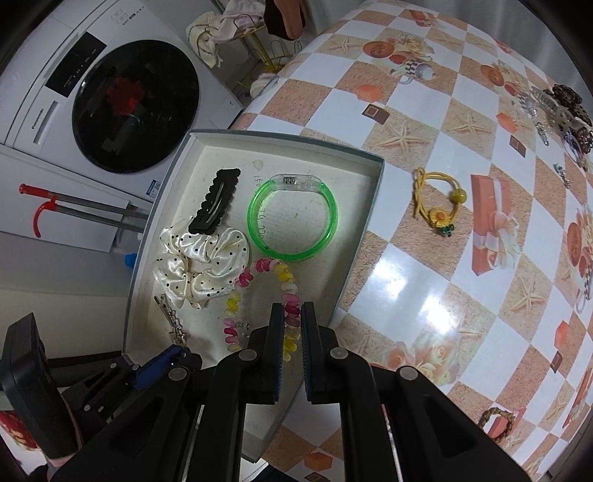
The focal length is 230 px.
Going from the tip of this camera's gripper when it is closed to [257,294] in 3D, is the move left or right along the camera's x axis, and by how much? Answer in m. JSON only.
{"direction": "left", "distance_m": 0.030}

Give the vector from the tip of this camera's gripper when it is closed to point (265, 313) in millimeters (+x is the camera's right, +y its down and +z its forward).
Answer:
(-23, 17, 66)

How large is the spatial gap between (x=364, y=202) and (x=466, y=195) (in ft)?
0.312

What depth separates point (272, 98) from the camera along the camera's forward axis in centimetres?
22.8

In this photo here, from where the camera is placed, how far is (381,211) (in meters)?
0.180

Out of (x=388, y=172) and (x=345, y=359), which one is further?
(x=388, y=172)

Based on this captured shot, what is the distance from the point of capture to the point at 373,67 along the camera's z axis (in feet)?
0.641

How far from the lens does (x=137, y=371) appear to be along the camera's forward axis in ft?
0.452

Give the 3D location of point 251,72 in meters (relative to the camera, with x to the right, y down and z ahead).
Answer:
(-0.221, -1.029, 0.989)

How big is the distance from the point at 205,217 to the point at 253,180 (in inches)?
2.34

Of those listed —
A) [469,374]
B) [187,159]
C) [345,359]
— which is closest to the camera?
[345,359]

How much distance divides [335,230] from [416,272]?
2.98 inches

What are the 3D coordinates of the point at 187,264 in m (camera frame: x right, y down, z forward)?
(-0.096, 0.010, 0.198)

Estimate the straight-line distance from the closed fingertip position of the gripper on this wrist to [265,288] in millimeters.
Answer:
72

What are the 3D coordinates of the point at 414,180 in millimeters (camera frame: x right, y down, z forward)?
(110, -64, 172)

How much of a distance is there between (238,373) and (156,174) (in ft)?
3.027

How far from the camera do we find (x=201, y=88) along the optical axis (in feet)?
2.205

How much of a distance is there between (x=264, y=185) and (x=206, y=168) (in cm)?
9.5

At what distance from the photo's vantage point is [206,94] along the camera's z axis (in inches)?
28.03

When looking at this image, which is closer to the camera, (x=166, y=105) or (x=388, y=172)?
(x=388, y=172)

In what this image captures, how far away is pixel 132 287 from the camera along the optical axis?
8.53 inches

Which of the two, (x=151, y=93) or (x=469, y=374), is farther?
(x=151, y=93)

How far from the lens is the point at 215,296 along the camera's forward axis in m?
0.193

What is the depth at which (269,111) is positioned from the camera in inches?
8.92

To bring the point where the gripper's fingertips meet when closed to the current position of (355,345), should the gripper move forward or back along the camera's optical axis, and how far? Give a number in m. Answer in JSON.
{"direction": "forward", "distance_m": 0.044}

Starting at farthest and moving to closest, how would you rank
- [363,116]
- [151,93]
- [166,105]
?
[166,105] > [151,93] > [363,116]

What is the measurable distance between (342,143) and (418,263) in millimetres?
130
